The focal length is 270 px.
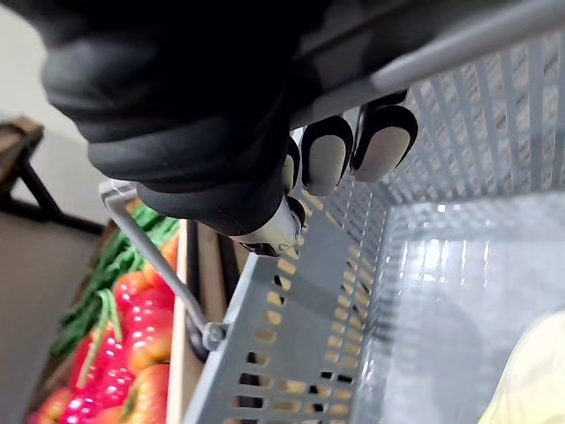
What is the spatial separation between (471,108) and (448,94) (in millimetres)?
22

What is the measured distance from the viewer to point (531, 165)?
228mm

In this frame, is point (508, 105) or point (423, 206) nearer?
point (508, 105)

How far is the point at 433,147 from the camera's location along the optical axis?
0.249m

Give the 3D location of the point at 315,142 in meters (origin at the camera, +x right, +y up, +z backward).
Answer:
(0.014, 0.027, -0.092)

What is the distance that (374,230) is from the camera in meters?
0.315

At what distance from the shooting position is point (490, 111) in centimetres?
20.0

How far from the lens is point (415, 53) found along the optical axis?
56 millimetres

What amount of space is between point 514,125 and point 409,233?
0.143 m

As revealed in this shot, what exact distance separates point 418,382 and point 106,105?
31.0cm

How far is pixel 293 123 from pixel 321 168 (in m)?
0.032

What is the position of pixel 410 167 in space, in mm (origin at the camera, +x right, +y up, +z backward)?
(144, 57, -283)

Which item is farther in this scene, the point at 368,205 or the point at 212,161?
the point at 368,205

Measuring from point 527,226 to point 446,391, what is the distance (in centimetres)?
17.0

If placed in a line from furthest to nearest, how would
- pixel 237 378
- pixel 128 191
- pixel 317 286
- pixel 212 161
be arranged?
pixel 317 286 > pixel 237 378 > pixel 128 191 > pixel 212 161

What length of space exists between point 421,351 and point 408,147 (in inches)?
9.45

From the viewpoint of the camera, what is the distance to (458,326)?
250 mm

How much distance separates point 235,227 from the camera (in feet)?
0.260

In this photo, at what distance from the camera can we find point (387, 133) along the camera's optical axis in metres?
0.092

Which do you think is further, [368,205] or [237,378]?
[368,205]

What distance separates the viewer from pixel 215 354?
0.167 metres

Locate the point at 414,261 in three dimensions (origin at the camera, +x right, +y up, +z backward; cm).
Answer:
(15.4, -4.5, -29.6)

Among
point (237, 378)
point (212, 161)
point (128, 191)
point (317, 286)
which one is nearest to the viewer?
point (212, 161)
